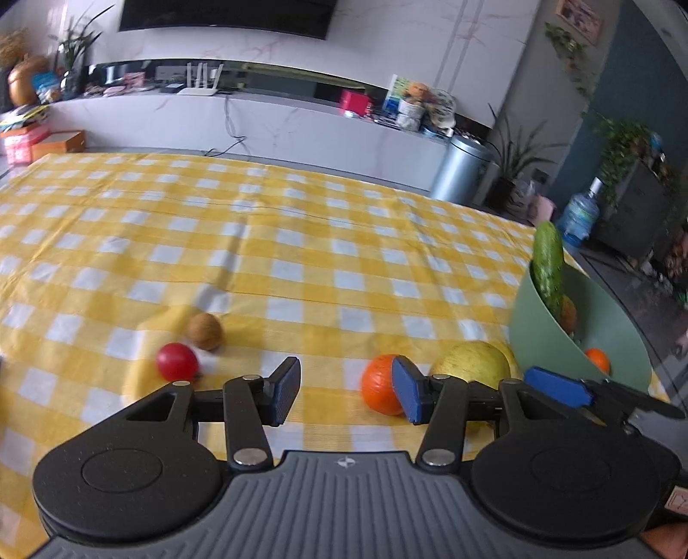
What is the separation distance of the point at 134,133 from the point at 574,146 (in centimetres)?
298.1

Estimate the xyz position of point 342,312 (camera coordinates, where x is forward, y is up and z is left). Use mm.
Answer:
(283, -22, 3)

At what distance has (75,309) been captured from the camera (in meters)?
0.197

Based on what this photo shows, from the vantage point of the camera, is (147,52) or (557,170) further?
(557,170)

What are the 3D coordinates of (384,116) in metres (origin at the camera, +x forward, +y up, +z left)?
(1.651, 0.983, -0.225)

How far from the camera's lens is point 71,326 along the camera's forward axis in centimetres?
18.5

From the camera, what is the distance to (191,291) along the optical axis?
25.0 cm

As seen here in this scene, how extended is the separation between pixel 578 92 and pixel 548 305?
2483 mm

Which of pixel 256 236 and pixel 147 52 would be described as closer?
pixel 256 236

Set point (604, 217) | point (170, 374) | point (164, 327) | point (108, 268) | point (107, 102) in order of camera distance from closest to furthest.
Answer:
point (170, 374) < point (164, 327) < point (108, 268) < point (107, 102) < point (604, 217)

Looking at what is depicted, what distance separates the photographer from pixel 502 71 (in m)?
1.513

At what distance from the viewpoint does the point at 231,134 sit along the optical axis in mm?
1432

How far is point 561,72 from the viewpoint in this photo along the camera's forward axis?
4.849 ft

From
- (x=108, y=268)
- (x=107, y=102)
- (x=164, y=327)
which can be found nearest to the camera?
(x=164, y=327)

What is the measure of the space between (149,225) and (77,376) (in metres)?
0.193

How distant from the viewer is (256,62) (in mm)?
1411

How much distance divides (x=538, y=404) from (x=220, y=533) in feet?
0.289

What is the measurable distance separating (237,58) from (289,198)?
1.567 meters

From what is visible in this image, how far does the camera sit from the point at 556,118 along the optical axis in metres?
1.721

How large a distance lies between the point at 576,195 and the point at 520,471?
8.800 feet

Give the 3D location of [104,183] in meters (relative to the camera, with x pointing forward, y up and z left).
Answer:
(0.342, 0.147, 0.341)

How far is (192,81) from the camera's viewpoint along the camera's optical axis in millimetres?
1346
